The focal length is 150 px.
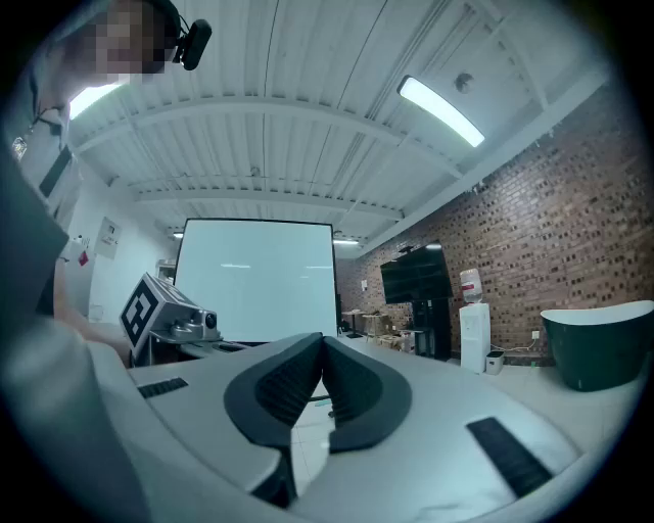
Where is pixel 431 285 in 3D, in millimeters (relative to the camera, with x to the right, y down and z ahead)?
(1334, 308, 1631)

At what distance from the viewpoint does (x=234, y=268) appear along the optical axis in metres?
0.960

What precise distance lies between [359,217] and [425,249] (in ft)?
6.042

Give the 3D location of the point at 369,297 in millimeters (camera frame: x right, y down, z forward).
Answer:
(1345, 1059, 4176)

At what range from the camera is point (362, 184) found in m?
2.308

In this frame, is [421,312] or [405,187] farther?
[405,187]

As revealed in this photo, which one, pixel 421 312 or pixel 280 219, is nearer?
pixel 421 312

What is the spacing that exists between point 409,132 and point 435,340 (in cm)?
266.9

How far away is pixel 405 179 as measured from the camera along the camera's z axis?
7.075ft

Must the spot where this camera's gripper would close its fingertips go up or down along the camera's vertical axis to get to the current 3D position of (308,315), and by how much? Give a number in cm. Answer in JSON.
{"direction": "down", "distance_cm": 31.3}

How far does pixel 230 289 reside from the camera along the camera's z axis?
3.005ft

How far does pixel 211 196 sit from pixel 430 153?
3.297m

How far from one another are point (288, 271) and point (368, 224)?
3089 millimetres

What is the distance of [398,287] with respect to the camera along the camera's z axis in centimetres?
220.3

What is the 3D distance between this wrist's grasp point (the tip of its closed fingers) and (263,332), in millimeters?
957

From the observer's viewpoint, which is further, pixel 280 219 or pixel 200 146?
pixel 280 219

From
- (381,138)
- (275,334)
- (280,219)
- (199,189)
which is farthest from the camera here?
(280,219)

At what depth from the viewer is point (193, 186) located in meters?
2.038

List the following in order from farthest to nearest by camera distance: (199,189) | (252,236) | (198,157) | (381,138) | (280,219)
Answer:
(280,219), (199,189), (198,157), (381,138), (252,236)

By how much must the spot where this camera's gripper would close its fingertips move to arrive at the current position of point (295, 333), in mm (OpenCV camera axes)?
(-159, 422, 833)

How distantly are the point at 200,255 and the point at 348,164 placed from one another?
6.712 feet

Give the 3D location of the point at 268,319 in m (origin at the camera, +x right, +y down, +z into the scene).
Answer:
(-0.340, 0.378, 0.926)

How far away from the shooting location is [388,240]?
3.487 metres

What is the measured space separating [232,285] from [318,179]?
1965 mm

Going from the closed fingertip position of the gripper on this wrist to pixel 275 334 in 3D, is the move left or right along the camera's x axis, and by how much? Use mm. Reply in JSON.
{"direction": "left", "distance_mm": 286}

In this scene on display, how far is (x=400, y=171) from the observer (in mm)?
1997

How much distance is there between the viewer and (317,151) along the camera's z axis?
1.716 metres
